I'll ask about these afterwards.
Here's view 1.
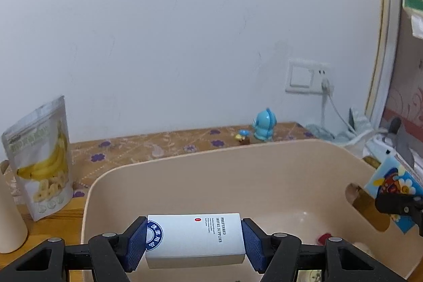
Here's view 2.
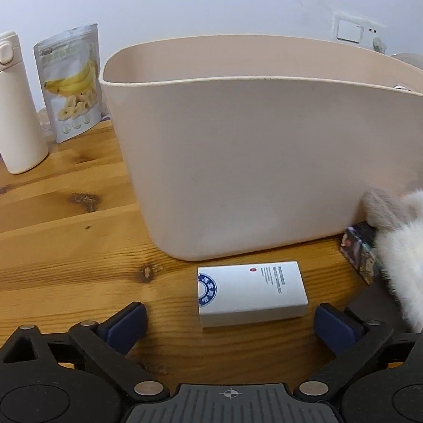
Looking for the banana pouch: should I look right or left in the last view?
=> left
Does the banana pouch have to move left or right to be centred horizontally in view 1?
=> right
